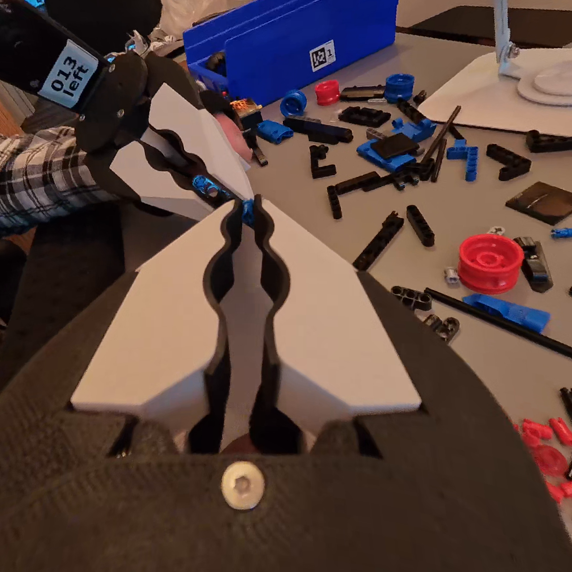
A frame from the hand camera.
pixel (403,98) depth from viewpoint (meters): 0.40
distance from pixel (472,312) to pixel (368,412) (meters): 0.17
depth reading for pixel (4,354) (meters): 0.26
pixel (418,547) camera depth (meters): 0.05
